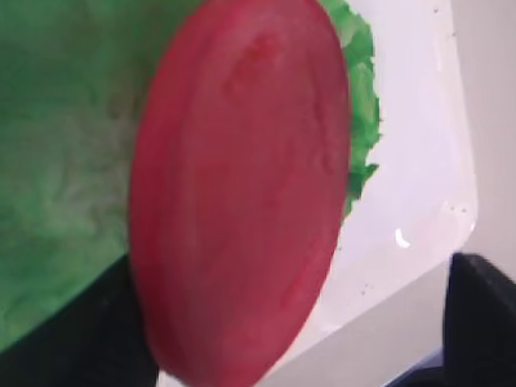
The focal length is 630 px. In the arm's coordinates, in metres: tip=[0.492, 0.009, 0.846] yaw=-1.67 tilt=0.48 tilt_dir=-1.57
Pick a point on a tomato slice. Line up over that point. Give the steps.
Tomato slice: pixel (240, 176)
Spot straight below the gripper: (287, 258)
Gap right in the image ≈ -0.011 m
Gap up in the image ≈ 0.022 m
Image right, in the arm's axes = (cos(yaw), sin(yaw)) = (cos(-1.67), sin(-1.67)) = (-0.099, -0.995)
Image up, in the arm's axes = (-sin(yaw), cos(yaw)) = (0.995, -0.099)
Move = gap right × image right + gap up × image up = -0.011 × (-0.099, -0.995) + 0.022 × (0.995, -0.099) = (0.023, 0.009) m
New position = tip + move = (0.492, 0.009) + (0.023, 0.009) = (0.515, 0.018) m
Distance to move = √(0.023² + 0.009²) = 0.025 m
Lined up to begin with (within 0.02 m)? 0.025 ≥ 0.02, so no
